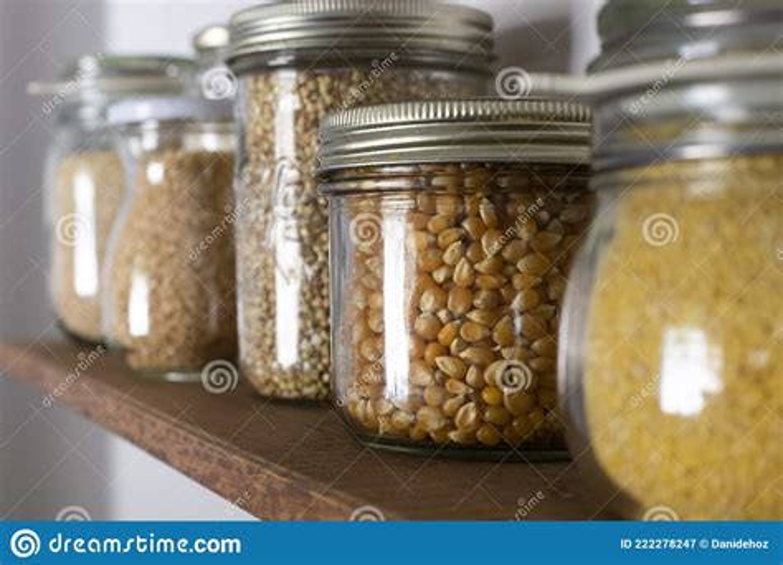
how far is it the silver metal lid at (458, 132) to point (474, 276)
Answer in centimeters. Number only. 4.7
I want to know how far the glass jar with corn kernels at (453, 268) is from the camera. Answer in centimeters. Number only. 59.0
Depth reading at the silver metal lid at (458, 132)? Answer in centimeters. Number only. 59.3
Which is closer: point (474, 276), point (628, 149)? point (628, 149)
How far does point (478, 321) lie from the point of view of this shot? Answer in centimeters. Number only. 58.6
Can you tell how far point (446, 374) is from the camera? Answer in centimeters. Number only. 58.6
